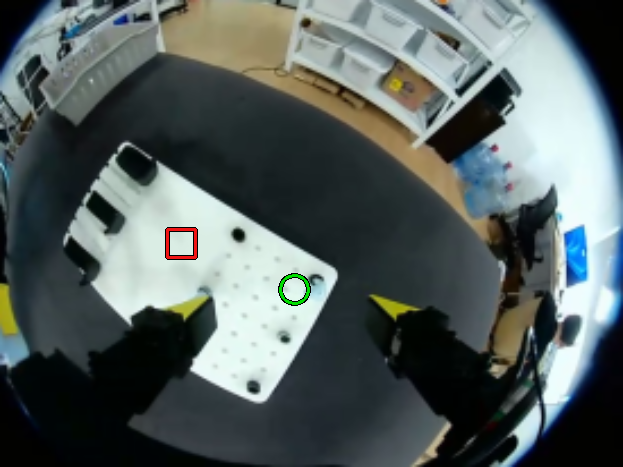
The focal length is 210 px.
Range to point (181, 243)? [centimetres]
16.5 centimeters
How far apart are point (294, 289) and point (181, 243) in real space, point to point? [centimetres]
11.2 centimeters
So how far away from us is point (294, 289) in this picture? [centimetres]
18.4 centimeters
